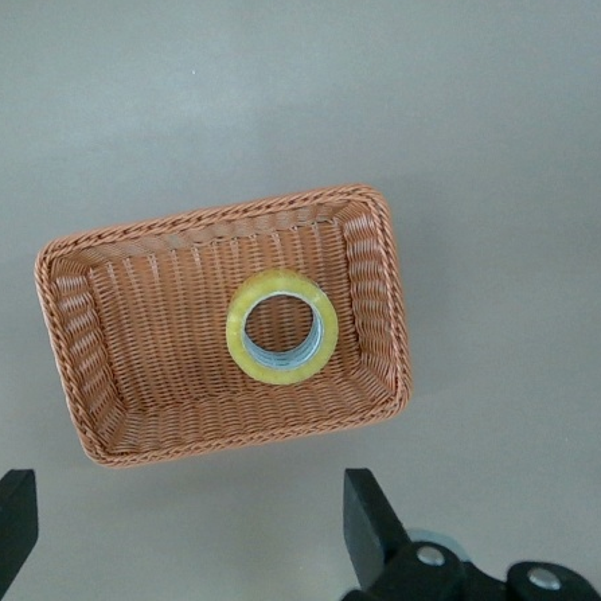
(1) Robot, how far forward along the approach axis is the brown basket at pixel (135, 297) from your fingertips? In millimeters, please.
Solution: ~391mm
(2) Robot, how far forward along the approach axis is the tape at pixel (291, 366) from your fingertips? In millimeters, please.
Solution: ~353mm
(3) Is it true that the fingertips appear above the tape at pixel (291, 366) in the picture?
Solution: No
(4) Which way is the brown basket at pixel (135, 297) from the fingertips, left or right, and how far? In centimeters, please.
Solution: Left 8.5cm
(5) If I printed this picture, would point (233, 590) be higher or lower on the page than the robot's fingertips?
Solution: Lower
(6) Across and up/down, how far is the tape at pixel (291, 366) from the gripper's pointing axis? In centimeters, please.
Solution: Right 7.6cm and down 5.1cm
